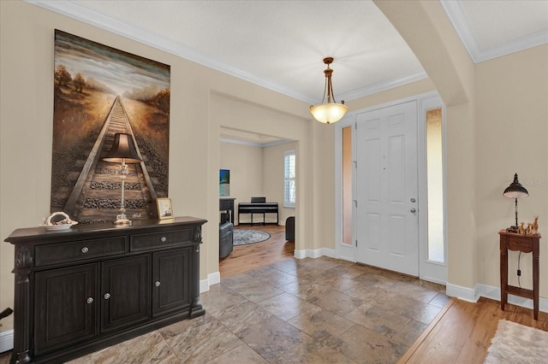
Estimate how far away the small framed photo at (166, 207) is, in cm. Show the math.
Edge pixels: (163, 197), (166, 219)
Physical span ≈ 23.7 cm
Span in pixels = √((166 - 163)² + (219 - 197)²) = 22 px
Focal length ≈ 270 px
Depth = focal length · physical span / span in pixels = 270 · 23.7 / 22 = 290.9 cm
